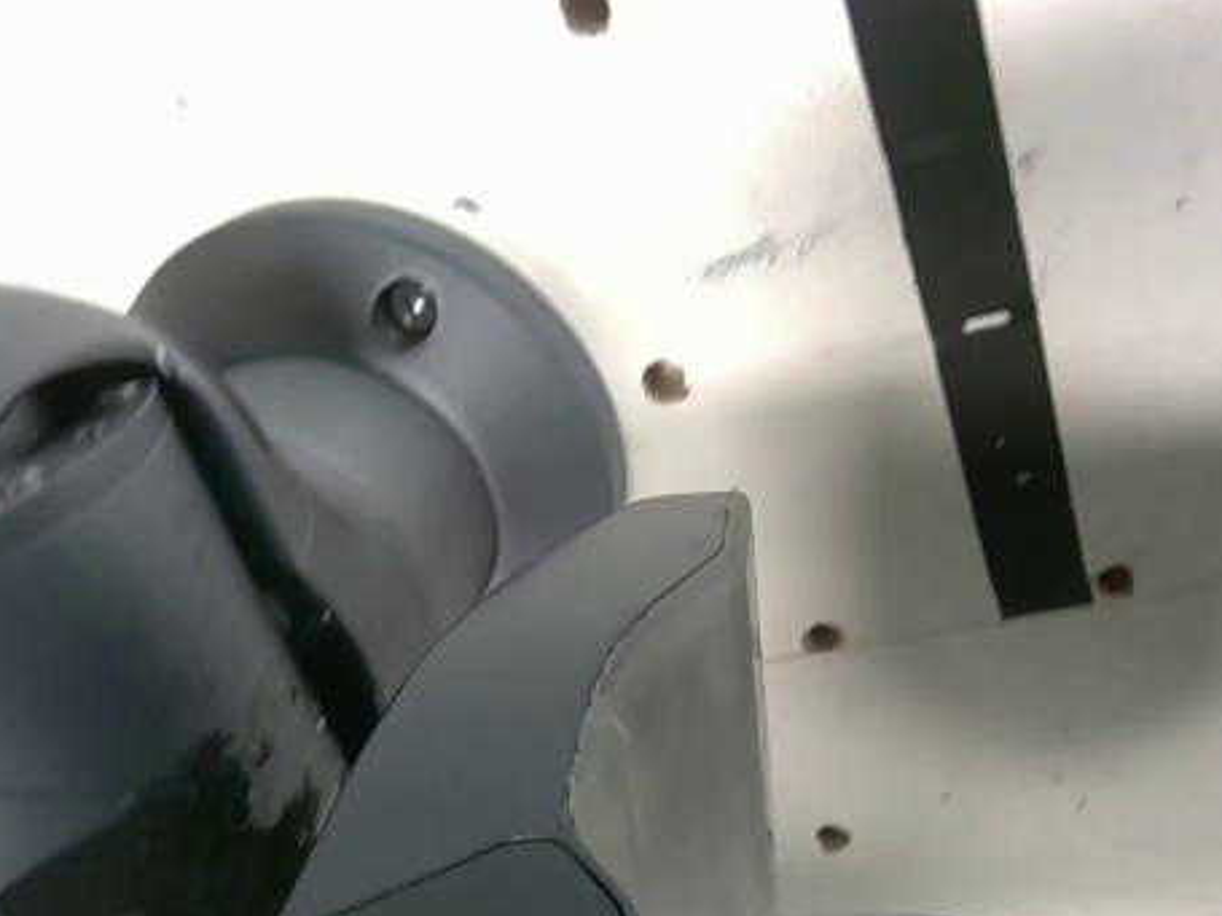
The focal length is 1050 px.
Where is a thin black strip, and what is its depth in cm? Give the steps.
Pixel: (911, 1)
Opposite edges: (918, 289), (1025, 263)
Size in pixels = √((1025 - 918)² + (289 - 263)²) = 110 px
True size ≈ 1.9 cm
Distance from the camera = focal length × true size / size in pixels = 1050 × 1.9 / 110 = 18.1 cm
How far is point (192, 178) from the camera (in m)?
0.196
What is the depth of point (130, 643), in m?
0.117
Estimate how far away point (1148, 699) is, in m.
0.241
